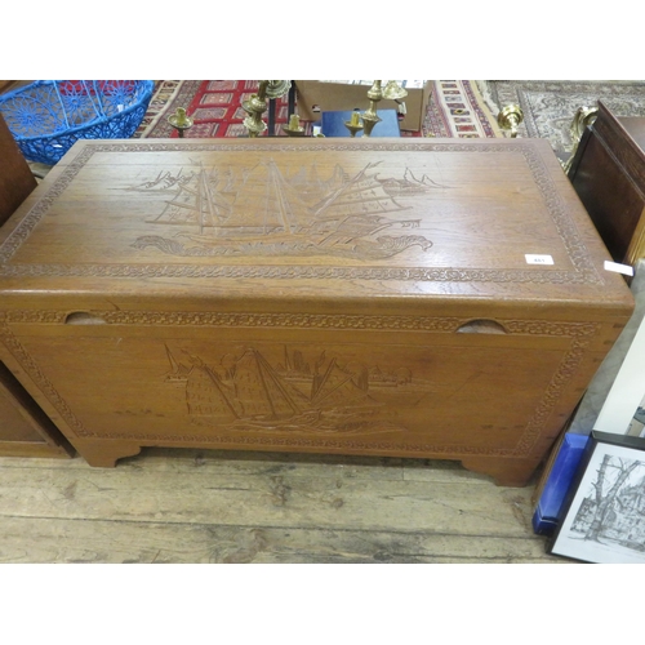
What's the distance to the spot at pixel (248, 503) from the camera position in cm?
124.7cm
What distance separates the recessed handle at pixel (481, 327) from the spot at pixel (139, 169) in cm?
69.7cm
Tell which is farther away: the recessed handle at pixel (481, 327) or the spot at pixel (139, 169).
the spot at pixel (139, 169)
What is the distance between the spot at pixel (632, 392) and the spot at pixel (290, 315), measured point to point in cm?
56.1cm
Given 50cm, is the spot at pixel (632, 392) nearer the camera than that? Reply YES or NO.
NO
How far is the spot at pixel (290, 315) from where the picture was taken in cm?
98.5cm
